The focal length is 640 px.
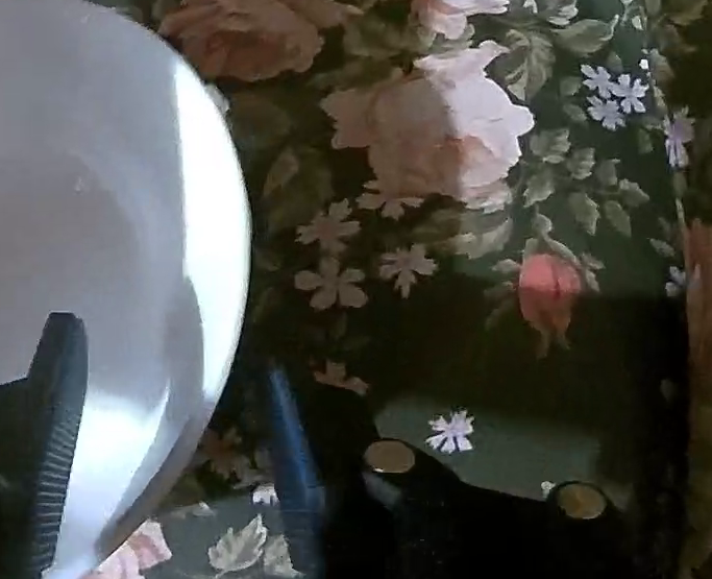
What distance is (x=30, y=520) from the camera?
2.76 inches

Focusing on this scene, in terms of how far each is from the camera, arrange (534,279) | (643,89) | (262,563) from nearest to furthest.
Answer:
1. (262,563)
2. (534,279)
3. (643,89)

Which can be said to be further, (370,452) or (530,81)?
(530,81)

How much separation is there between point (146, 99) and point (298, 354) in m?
0.07

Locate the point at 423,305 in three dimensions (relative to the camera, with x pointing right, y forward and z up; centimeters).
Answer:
(1.6, 15.4, -0.4)

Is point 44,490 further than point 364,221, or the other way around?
point 364,221

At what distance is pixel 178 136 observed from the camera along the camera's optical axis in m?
0.13

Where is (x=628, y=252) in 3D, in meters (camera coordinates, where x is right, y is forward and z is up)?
(0.071, 0.157, 0.006)

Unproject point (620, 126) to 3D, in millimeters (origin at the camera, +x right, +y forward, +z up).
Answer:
(79, 171, 42)

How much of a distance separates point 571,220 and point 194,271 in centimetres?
9.5

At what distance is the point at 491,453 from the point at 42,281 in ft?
0.39

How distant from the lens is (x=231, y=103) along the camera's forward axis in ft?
0.60

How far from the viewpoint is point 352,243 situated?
0.525 feet

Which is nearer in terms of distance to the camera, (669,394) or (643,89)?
(669,394)

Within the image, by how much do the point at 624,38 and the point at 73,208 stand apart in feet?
0.57

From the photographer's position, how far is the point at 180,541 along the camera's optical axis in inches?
5.29

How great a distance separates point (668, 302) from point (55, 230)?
6.25 inches

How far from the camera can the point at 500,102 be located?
0.18 metres

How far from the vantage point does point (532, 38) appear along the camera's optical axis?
188mm

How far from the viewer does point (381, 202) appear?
165 mm

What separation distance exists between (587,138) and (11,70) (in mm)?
157

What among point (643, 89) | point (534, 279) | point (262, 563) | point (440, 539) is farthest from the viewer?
point (643, 89)

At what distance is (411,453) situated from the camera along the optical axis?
9.0 cm
